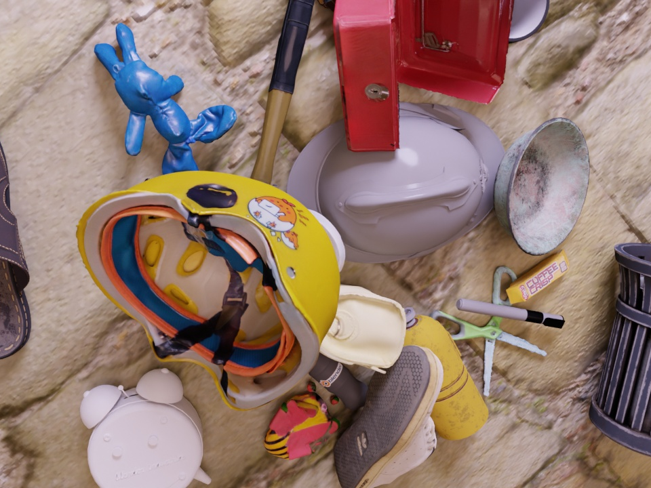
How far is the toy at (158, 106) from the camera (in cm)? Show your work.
Opposite edges: (96, 45), (218, 139)
Physical size ≈ 15.9 cm
Apparent size = √((218 − 96)² + (139 − 45)²) = 154 px
Focal length ≈ 620 px
Depth = focal length × physical size / apparent size = 620 × 15.9 / 154 = 64.0 cm
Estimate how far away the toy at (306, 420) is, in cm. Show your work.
Opposite edges: (267, 451), (326, 404)
Physical size ≈ 9.1 cm
Apparent size = √((326 − 267)² + (451 − 404)²) = 75 px
Depth = focal length × physical size / apparent size = 620 × 9.1 / 75 = 75.2 cm
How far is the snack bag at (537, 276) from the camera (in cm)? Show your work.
Opposite edges: (508, 299), (567, 258)
Physical size ≈ 8.9 cm
Apparent size = √((567 − 508)² + (299 − 258)²) = 72 px
Depth = focal length × physical size / apparent size = 620 × 8.9 / 72 = 76.6 cm
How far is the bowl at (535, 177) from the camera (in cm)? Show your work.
Opposite edges: (564, 117), (525, 252)
Physical size ≈ 16.3 cm
Apparent size = √((564 − 525)² + (252 − 117)²) = 141 px
Depth = focal length × physical size / apparent size = 620 × 16.3 / 141 = 71.7 cm
